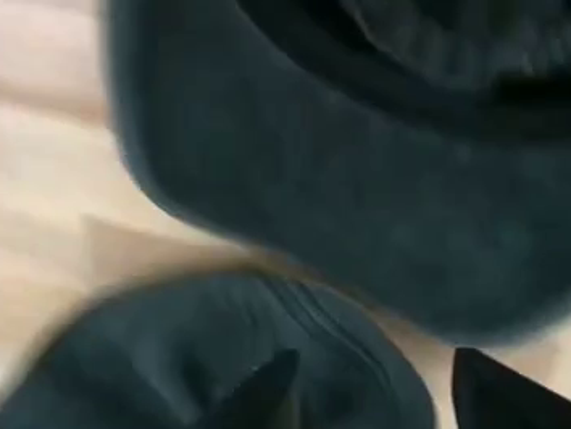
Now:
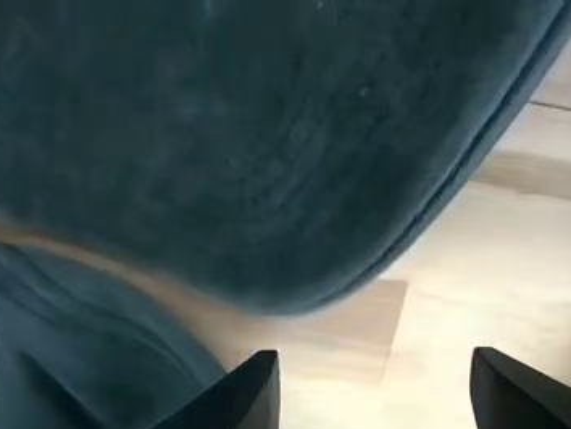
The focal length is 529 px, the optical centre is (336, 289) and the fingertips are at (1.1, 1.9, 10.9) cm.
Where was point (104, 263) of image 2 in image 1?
[357, 304]
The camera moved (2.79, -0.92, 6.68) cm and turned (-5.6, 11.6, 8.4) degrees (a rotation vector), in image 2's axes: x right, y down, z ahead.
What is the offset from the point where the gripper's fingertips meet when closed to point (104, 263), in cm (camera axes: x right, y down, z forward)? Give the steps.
Match in image 1: (357, 304)
Lens distortion: small
Corrected for the turn = (357, 304) rotated by (5.6, -11.6, -8.4) degrees = (248, 257)
Parallax in x = 248 - 104 = 144 px
Pixels from centre = 248 - 336 = -88 px
Depth = (focal length · move right - pixels from centre · move ahead) / parallax = (529 · 2.79 - (-88) · 6.68) / 144 = (1475.91 - (-587.84)) / 144 = 2063.75 / 144 = 14.3 cm
Right of the camera = (x - centre x) · depth / focal length = (104 - 336) · 14.3 / 529 = -6.3 cm
Down from the camera = (y - centre y) · depth / focal length = (263 - 289) · 14.3 / 529 = -0.7 cm
Offset = (right, down, depth) - fingertips = (-6.3, -0.7, 14.3) - (1.1, 1.9, 10.9) = (-7.4, -2.6, 3.4) cm
Between the fingers? no
